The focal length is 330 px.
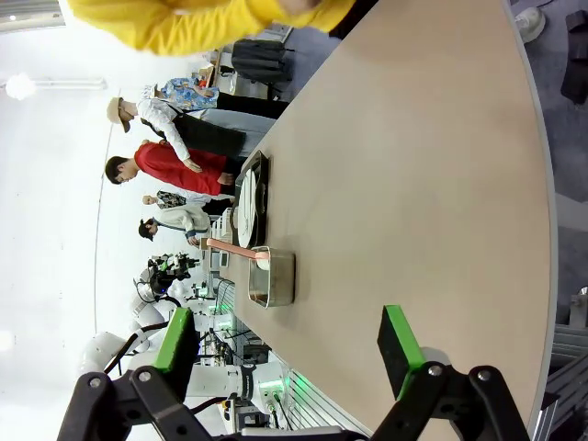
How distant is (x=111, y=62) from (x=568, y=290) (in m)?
5.91

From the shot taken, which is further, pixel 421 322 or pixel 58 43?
pixel 58 43

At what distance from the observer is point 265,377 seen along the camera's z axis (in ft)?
3.46

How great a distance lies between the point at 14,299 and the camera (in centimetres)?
357.1

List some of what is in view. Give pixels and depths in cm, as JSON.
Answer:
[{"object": "pan", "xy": [274, 278], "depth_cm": 63.2}]

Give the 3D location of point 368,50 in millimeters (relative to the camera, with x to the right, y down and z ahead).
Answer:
(109, -263, 439)

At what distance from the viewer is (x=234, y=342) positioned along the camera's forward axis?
2134 mm

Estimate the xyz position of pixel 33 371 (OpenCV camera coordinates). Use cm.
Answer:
(-391.6, 216.7, 348.3)

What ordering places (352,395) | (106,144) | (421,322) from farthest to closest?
(106,144) → (352,395) → (421,322)

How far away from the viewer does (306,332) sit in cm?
58.8

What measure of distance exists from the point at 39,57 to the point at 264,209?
5.42 m

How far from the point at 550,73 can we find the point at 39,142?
6094 mm

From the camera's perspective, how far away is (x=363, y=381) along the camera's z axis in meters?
0.40

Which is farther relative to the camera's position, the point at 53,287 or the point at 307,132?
the point at 53,287

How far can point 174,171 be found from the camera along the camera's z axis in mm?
2215

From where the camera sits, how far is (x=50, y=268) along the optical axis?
3979 millimetres

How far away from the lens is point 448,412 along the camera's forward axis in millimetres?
87

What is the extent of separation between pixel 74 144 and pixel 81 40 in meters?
1.69
